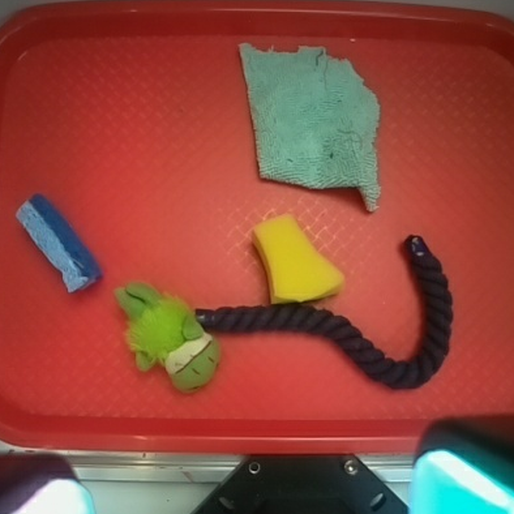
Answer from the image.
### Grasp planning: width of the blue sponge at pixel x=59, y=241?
roughly 0.023 meters

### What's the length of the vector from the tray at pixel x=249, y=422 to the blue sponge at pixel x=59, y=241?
roughly 0.157 meters

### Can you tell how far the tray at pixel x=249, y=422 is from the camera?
roughly 0.265 meters

